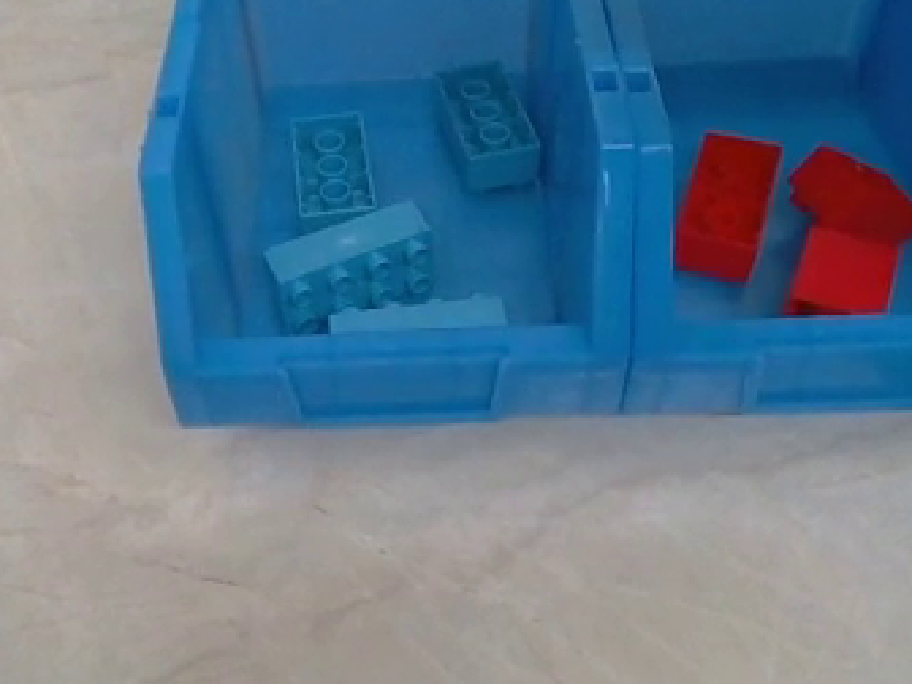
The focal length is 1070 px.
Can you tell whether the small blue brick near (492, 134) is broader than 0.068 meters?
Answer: no
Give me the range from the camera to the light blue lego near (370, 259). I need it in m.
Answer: 0.407 meters
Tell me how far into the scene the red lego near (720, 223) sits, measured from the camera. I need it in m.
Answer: 0.412 meters
